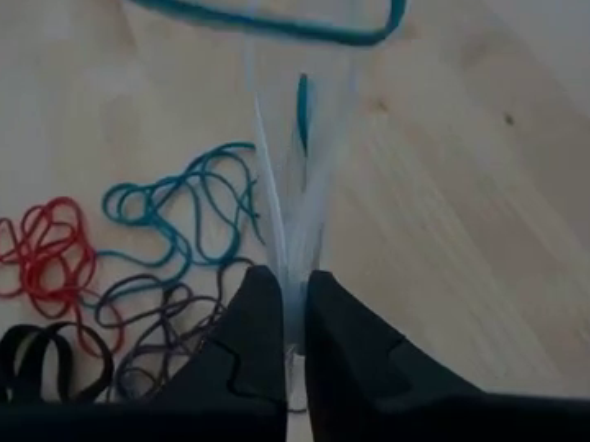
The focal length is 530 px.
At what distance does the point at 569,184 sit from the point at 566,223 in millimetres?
22

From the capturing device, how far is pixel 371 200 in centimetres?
30.2

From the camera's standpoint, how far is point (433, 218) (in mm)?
292

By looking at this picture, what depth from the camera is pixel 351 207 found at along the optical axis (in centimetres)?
30.3

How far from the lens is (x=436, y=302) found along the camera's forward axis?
274mm

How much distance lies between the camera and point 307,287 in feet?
0.307

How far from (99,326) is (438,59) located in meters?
0.257

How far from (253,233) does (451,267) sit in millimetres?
108

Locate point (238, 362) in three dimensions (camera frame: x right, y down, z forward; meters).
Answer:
(-0.007, 0.018, 0.066)

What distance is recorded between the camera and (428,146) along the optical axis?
30.9 cm

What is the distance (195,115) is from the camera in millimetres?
350

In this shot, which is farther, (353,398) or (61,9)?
(61,9)

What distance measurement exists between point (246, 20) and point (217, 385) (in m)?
0.354

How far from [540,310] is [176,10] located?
0.315 m

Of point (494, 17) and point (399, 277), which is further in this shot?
point (494, 17)

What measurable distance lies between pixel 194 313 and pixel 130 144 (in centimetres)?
13.0

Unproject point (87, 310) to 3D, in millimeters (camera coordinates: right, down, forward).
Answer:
(-124, 53, 307)

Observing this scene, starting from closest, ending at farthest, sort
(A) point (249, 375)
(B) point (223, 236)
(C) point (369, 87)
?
1. (A) point (249, 375)
2. (B) point (223, 236)
3. (C) point (369, 87)

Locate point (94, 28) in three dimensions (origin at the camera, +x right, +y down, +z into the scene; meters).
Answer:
(-0.160, -0.154, 0.404)

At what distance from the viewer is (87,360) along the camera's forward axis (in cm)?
29.3

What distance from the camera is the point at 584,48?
31.4 cm

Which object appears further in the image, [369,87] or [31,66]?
[31,66]

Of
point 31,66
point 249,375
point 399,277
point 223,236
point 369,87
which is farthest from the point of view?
point 31,66
